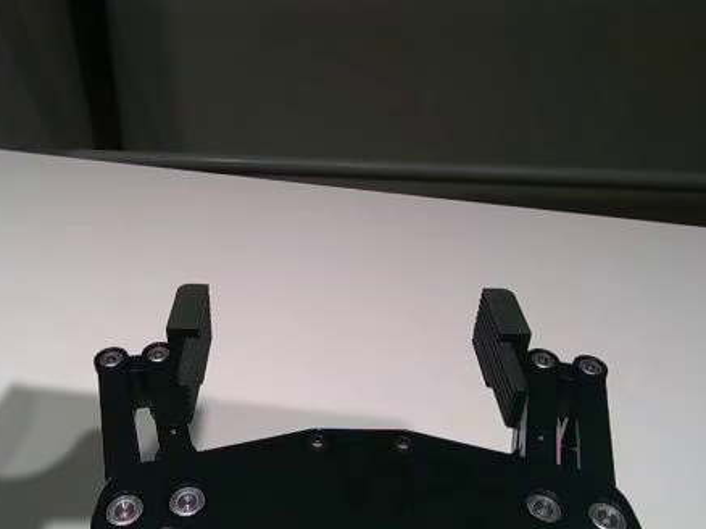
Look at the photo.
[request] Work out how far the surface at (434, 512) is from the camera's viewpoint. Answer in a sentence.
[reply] In this image, the depth of the surface at (434, 512) is roughly 107 millimeters.
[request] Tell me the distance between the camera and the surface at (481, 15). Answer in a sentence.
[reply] The range from the camera to the surface at (481, 15) is 847 millimeters.
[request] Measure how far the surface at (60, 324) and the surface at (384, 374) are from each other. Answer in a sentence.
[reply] The estimated distance from the surface at (384, 374) to the surface at (60, 324) is 172 millimeters.
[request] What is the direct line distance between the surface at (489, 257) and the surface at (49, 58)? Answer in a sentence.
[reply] The segment joining the surface at (489, 257) and the surface at (49, 58) has a length of 724 millimeters.
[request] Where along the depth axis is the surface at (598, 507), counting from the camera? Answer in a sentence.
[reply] The photo places the surface at (598, 507) at a depth of 112 millimeters.
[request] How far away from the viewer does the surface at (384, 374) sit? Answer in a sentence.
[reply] Measured from the camera, the surface at (384, 374) is 308 millimeters away.
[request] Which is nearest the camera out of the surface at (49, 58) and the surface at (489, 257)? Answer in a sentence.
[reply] When the surface at (49, 58) and the surface at (489, 257) are compared by distance to the camera, the closer is the surface at (489, 257).
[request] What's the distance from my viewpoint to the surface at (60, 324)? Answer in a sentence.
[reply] In this image, the depth of the surface at (60, 324) is roughly 327 millimeters.
